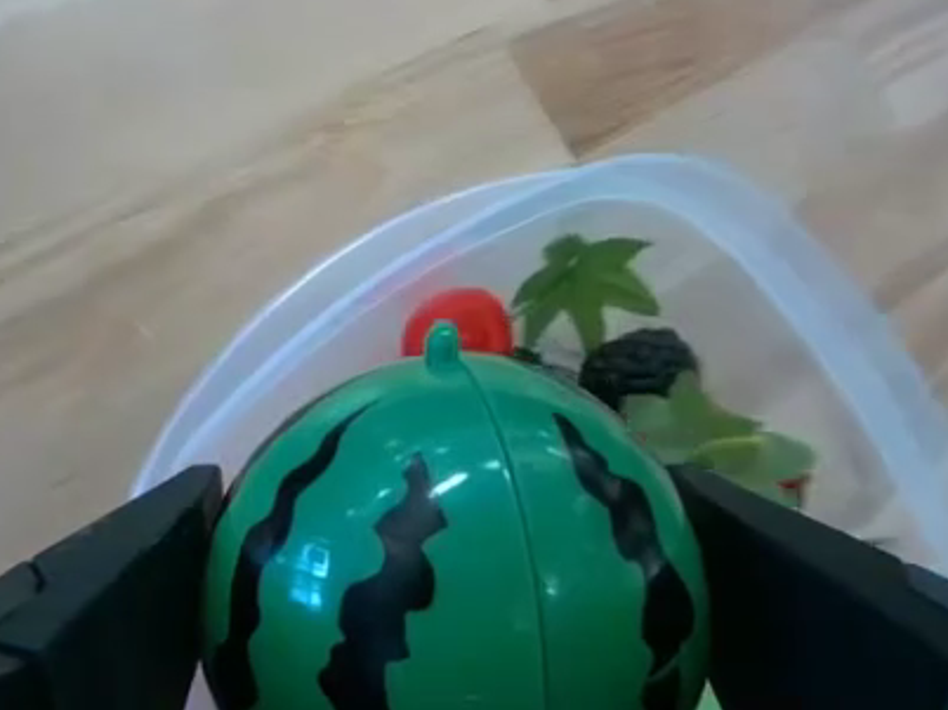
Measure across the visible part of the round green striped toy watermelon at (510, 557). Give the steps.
Physical size: about 5.4 cm
Endpoints: (211, 557), (699, 557)
Size in the image = 699 - 211 = 488 px
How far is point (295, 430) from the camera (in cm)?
8.7
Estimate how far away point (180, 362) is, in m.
0.17
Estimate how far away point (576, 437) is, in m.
0.08
